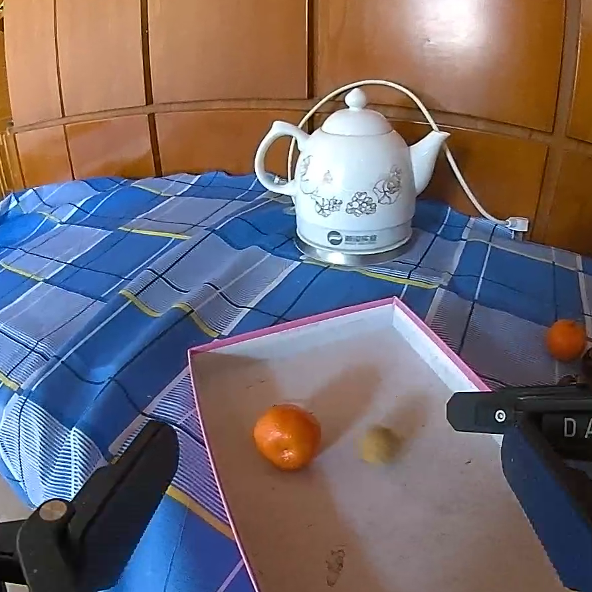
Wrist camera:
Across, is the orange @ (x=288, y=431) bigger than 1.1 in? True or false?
true
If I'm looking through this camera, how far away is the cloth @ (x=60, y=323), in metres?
0.379 m
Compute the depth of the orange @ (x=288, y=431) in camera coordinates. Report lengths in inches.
9.3 in
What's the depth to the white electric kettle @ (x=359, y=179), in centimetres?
43.1 cm
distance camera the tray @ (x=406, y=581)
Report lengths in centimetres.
18.8 cm
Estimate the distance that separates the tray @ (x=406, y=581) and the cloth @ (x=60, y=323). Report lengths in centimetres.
42.0 cm
